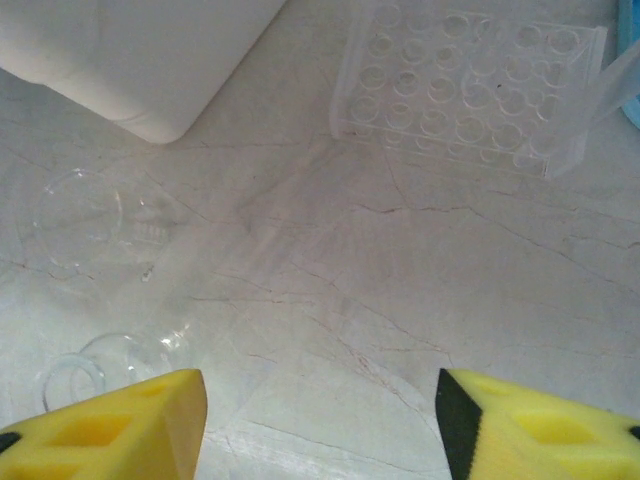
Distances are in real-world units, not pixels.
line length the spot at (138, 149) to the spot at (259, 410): 7.3 in.
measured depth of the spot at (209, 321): 9.6 in.
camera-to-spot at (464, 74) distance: 8.4 in.
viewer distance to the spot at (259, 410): 9.2 in.
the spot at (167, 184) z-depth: 10.1 in.
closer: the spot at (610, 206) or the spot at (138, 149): The spot at (610, 206).
